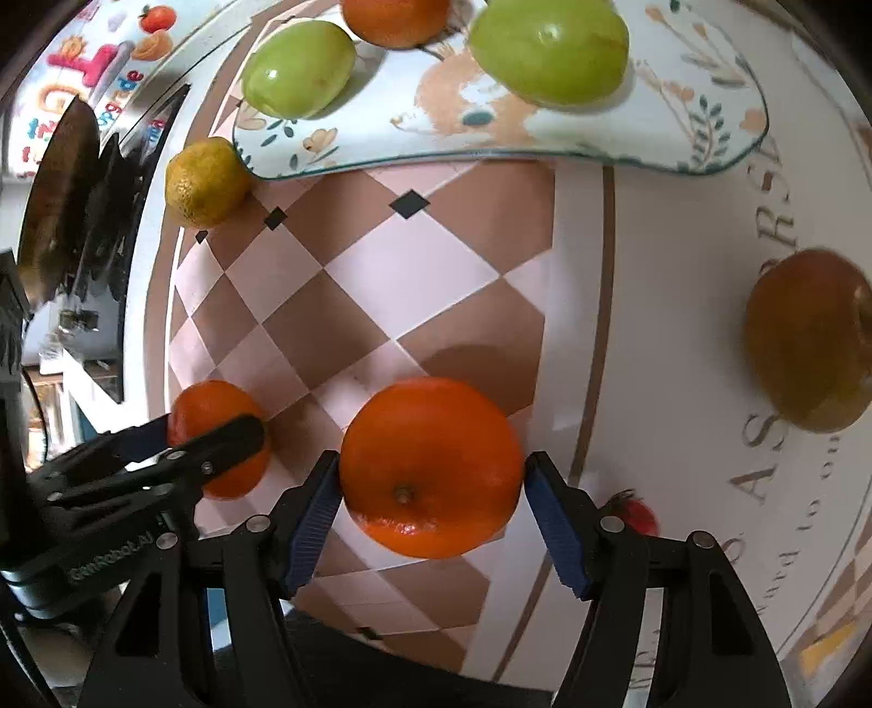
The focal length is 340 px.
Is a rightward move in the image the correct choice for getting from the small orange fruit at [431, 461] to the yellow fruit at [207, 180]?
no
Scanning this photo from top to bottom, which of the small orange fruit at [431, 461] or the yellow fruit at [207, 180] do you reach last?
the small orange fruit
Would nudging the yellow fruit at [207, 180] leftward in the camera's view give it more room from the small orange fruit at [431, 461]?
yes
